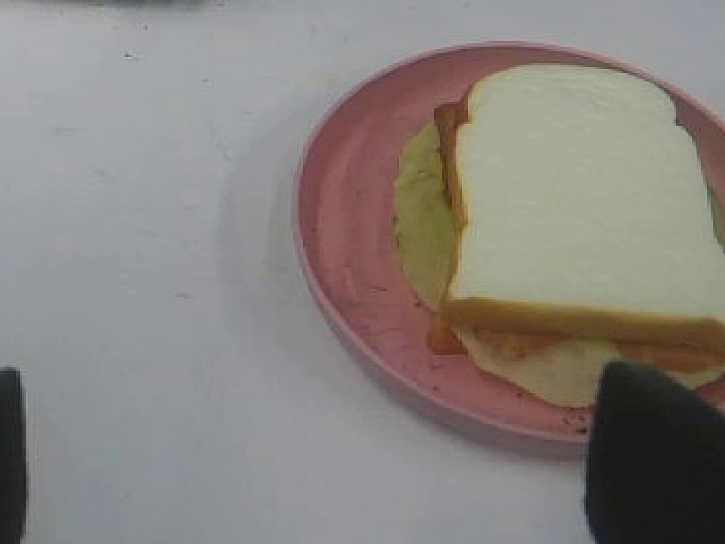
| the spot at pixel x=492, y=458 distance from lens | 39 cm |
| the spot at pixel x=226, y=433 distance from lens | 39 cm |
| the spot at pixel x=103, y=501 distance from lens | 37 cm |
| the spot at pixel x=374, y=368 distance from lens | 38 cm |
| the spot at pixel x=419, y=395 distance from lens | 37 cm |
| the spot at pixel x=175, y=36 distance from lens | 52 cm |
